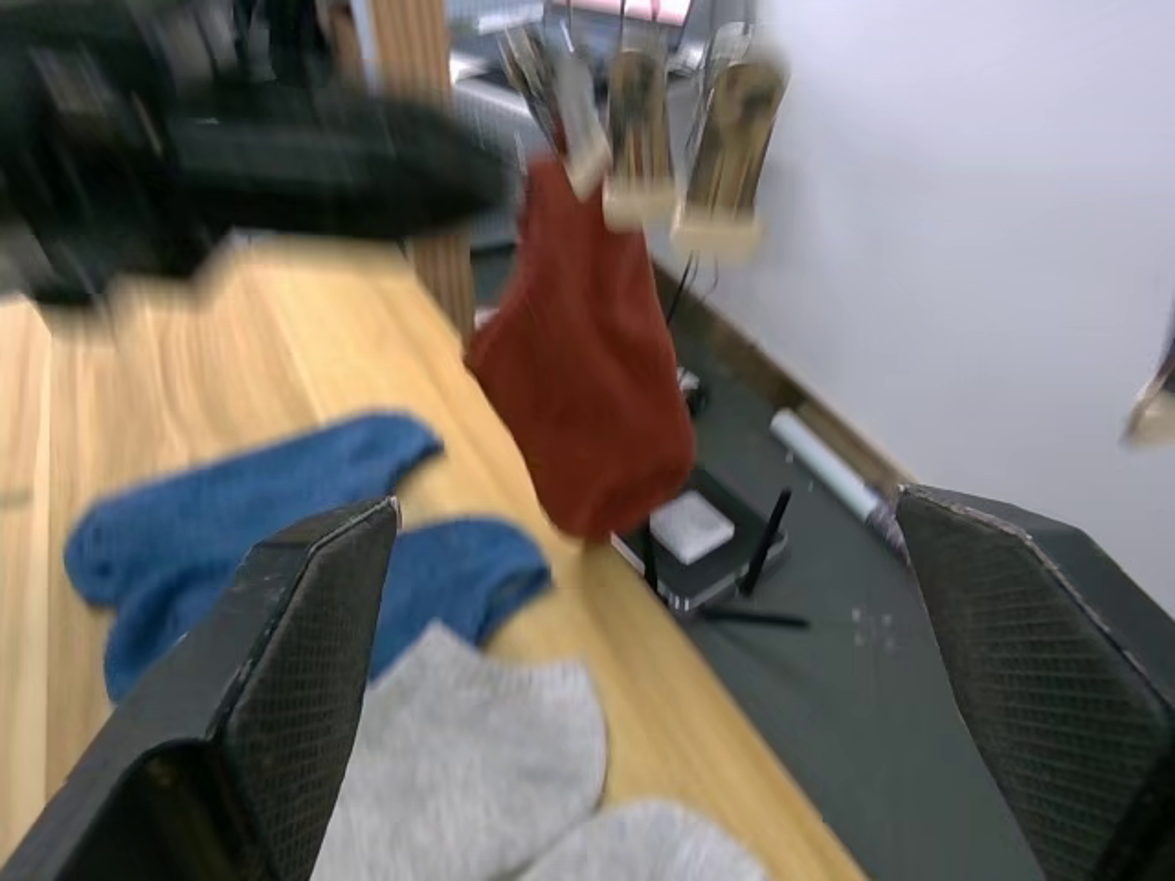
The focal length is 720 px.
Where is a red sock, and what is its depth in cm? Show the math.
Position in the image: (573, 362)
Edges: (476, 376), (663, 325)
Size in the image = sqrt((663 - 476)**2 + (376 - 325)**2) = 194 px
Real size ~ 7.4 cm
Depth = focal length * real size / size in the image = 720 * 7.4 / 194 = 27.5 cm
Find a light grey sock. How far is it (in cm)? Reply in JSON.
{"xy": [480, 760], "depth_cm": 27.1}
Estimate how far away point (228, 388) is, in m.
0.45
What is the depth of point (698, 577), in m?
1.06
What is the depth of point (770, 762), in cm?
27.8
